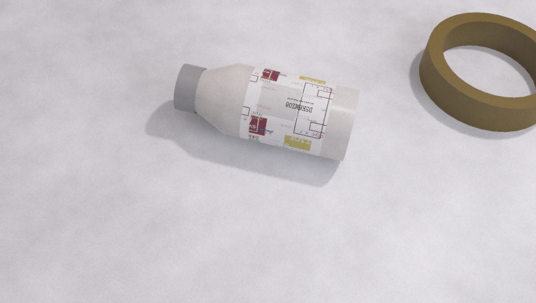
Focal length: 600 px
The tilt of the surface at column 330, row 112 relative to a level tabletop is 30 deg.
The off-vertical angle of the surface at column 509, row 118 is 0 deg.
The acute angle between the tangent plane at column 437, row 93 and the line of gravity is 0 deg.
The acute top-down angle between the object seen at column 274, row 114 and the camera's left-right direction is 13 deg.
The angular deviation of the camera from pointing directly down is 38 deg.
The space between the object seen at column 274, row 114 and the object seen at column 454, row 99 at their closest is 2.6 inches.
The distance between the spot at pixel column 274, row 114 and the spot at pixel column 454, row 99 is 5.2 inches.
